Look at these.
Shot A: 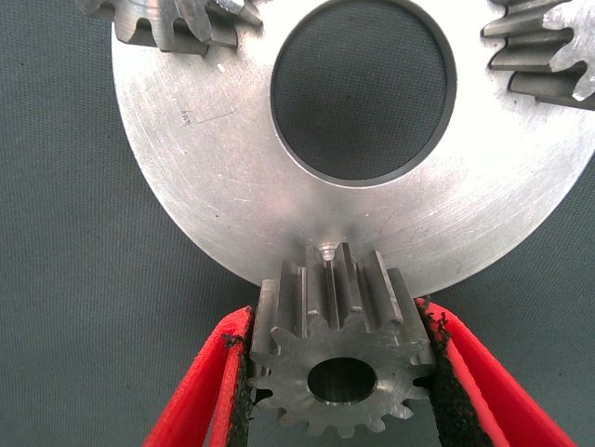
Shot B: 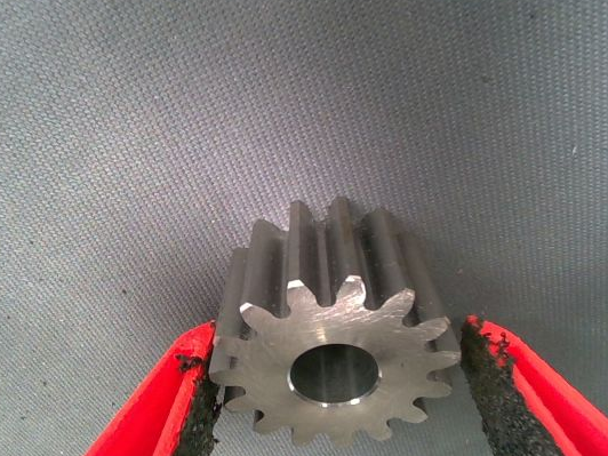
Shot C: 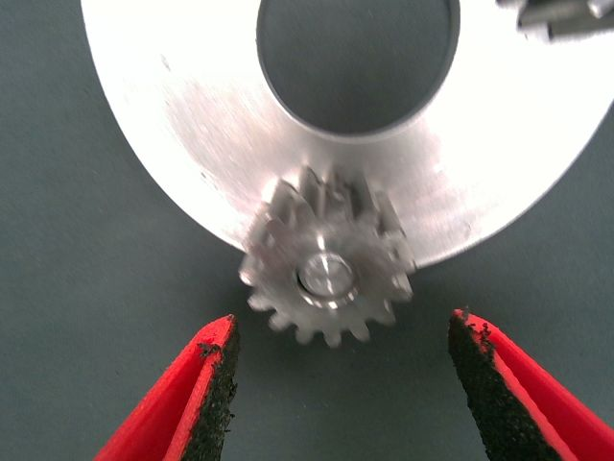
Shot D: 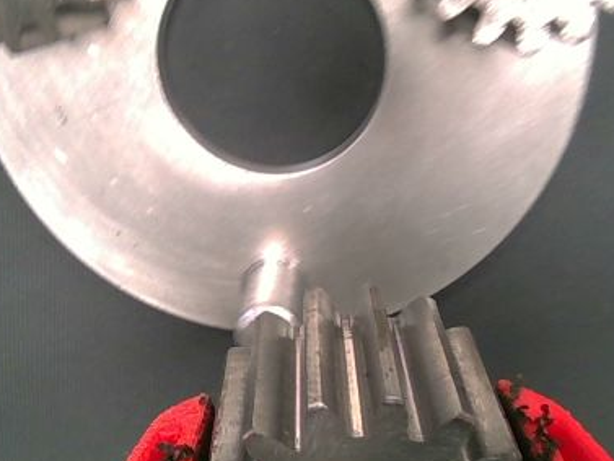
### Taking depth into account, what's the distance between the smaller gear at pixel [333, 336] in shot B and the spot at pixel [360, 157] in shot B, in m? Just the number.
0.034

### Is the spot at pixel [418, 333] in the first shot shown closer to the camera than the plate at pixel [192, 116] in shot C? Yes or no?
Yes

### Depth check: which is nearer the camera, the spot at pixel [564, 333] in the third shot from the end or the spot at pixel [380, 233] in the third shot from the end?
spot at pixel [380, 233] in the third shot from the end

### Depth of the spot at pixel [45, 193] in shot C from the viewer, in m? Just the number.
0.122

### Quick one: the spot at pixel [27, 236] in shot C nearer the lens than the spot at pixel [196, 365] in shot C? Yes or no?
No

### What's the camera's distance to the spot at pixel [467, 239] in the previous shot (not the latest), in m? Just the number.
0.115

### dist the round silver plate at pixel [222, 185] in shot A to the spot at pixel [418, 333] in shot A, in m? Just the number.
0.071

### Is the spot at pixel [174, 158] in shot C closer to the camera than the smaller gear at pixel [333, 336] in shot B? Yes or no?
No

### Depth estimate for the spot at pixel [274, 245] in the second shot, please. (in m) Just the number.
0.086

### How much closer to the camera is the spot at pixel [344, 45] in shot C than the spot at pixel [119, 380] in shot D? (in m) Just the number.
0.083

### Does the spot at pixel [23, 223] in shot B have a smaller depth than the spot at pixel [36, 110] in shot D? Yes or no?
Yes

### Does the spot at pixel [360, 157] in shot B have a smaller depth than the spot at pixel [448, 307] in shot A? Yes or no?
Yes

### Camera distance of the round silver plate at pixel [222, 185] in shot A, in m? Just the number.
0.112

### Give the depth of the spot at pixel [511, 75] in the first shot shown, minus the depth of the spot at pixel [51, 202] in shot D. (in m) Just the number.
-0.060

